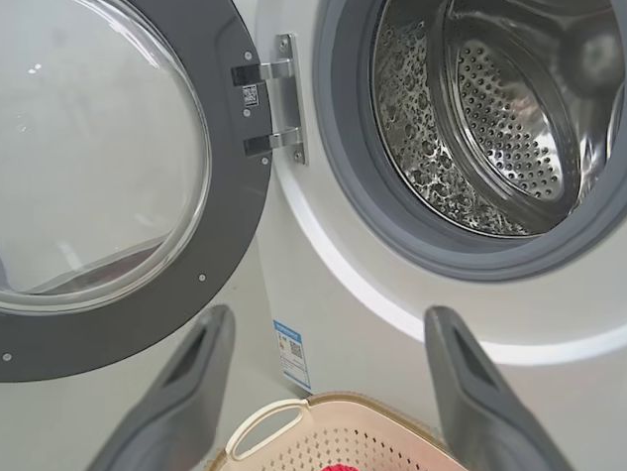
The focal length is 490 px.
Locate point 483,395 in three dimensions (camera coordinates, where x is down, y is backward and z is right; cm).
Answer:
(2.7, -8.0, 2.9)

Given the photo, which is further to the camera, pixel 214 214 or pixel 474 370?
pixel 214 214

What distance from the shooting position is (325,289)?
597 millimetres

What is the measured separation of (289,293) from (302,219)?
0.134 metres

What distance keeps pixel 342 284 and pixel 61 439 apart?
57.9cm

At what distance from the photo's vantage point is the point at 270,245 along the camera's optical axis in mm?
656

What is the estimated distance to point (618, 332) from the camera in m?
0.379

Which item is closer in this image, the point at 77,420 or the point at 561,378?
the point at 561,378

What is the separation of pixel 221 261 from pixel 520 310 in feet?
1.012

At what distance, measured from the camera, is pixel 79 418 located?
82.5 cm

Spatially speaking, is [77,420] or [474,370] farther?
[77,420]

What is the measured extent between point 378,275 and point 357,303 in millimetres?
46

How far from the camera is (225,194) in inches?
20.56

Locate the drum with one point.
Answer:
(499, 88)

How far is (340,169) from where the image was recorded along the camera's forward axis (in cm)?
52.9

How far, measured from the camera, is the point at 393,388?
0.568 metres

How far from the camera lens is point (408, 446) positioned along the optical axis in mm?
496

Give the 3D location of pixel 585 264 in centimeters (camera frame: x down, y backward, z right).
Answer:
(2.3, -39.4, 21.8)
